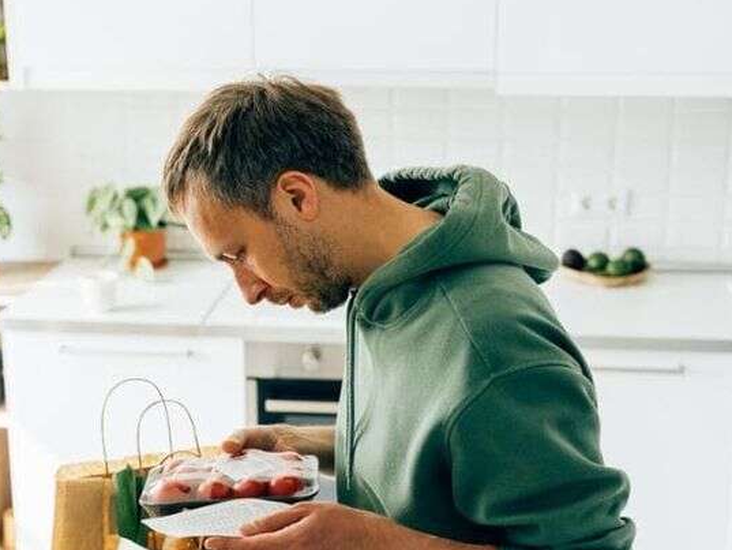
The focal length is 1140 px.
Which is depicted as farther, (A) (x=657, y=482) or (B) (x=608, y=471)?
(A) (x=657, y=482)

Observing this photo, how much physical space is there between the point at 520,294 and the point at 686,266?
1948mm

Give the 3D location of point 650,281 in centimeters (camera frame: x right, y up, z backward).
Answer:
(74, -2, -299)

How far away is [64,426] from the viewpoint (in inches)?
109

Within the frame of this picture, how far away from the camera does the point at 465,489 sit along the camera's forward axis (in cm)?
121

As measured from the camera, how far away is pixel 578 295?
2.82 metres

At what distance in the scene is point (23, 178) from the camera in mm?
3193

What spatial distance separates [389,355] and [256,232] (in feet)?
0.72

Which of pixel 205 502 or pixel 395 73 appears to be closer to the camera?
pixel 205 502

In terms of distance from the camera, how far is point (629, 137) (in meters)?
3.05

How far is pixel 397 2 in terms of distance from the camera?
8.77ft

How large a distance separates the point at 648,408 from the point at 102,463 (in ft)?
4.88

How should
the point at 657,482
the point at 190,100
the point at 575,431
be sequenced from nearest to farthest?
the point at 575,431 → the point at 657,482 → the point at 190,100

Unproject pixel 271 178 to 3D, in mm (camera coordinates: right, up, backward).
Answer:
(-112, 115, -1350)

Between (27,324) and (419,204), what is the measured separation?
4.64 feet

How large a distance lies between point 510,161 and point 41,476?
147 centimetres

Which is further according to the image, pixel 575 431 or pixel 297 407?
pixel 297 407

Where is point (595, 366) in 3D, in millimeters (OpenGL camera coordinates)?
(517, -206, -2578)

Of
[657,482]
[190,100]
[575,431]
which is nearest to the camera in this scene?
[575,431]

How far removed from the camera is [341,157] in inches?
54.7

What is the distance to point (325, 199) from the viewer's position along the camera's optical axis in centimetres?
138

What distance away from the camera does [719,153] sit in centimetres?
303

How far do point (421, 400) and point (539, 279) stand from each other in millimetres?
316
